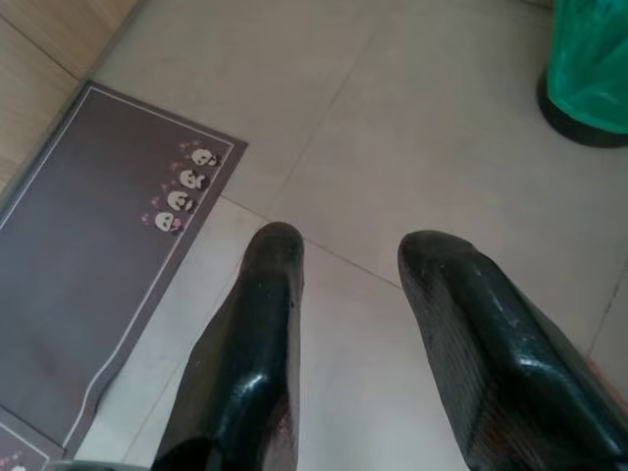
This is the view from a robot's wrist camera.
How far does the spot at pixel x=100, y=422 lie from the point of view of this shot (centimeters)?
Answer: Maybe 71.9 centimeters.
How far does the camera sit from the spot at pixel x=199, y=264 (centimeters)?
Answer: It's about 77.7 centimeters away.
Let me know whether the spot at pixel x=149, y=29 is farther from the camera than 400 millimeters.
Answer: Yep.
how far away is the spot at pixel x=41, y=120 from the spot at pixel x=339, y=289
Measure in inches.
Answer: It's about 30.6 inches.
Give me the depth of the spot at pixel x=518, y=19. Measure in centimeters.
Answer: Depth: 84.4 centimeters.
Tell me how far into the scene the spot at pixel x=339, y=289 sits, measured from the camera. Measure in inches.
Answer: The camera is 28.4 inches from the spot at pixel x=339, y=289.
